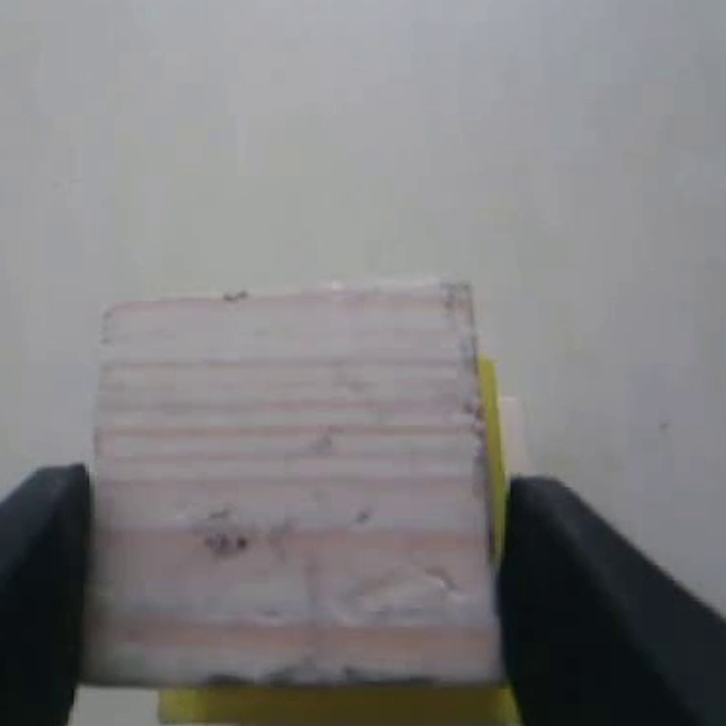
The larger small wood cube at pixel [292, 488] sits 1 centimeter from the gripper's fingertips.
